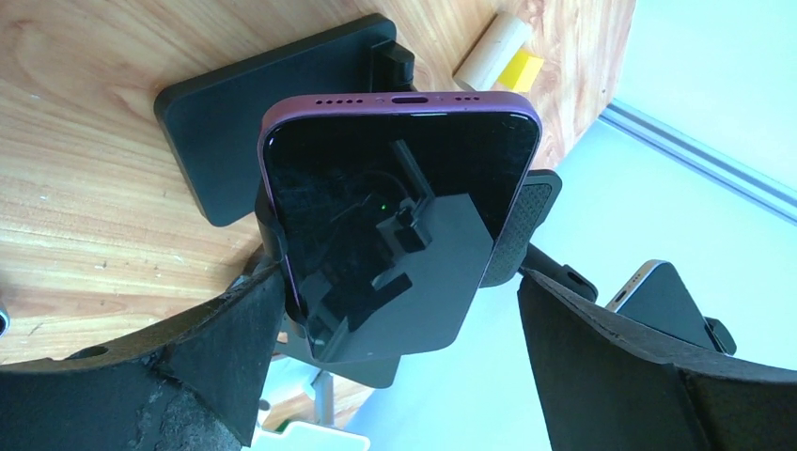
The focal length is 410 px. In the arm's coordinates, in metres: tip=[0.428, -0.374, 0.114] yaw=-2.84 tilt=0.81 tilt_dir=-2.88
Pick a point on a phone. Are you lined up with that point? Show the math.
Phone: at (394, 168)
Going straight down, the gripper lands at: (402, 276)
Offset right in the image ≈ 0.002 m
Offset up in the image ≈ 0.051 m
Image right, in the arm's axes = (cos(yaw), sin(yaw)) = (cos(-2.84), sin(-2.84)) = (-0.955, -0.297)
Image up, in the arm's axes = (-sin(yaw), cos(yaw)) = (0.297, -0.955)
Move = offset right · image right + offset up · image up = 0.002 · (-0.955, -0.297) + 0.051 · (0.297, -0.955) = (0.013, -0.049) m
Target = tip + move = (0.428, -0.374) + (0.013, -0.049) = (0.441, -0.423) m
Length of the move = √(0.013² + (-0.049)²) = 0.051 m
Lined up (within 0.02 m)? 0.051 ≥ 0.02, so no
